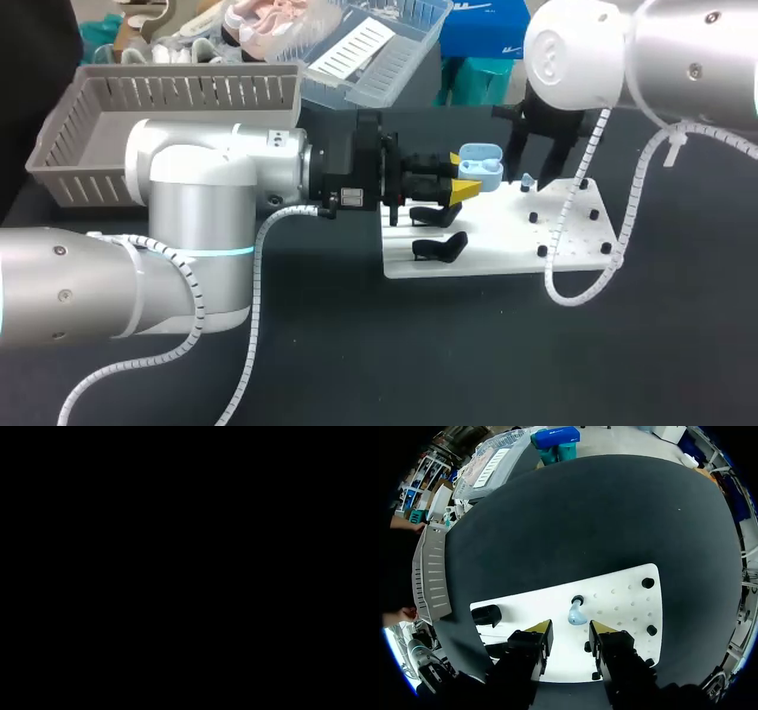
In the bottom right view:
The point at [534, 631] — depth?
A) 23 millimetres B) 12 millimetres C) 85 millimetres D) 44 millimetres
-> C
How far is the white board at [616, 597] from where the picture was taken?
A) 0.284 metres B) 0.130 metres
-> B
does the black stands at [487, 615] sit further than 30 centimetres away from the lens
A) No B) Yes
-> A
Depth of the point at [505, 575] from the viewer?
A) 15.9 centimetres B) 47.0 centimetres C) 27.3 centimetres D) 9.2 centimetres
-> A
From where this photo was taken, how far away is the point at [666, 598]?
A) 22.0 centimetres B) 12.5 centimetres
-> B
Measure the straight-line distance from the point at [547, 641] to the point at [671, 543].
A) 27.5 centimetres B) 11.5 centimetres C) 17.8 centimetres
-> C
